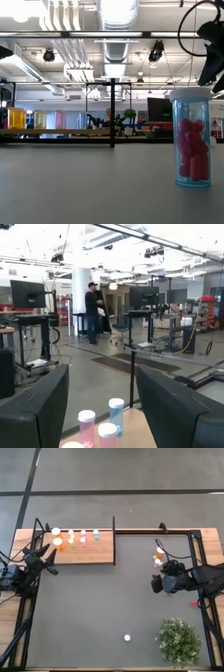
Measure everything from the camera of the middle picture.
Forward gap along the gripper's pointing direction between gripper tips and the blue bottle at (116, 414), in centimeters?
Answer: 19.3 centimeters.
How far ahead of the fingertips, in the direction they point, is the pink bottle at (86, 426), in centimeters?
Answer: 14.9 centimeters.
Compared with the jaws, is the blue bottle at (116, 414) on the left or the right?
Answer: Right.
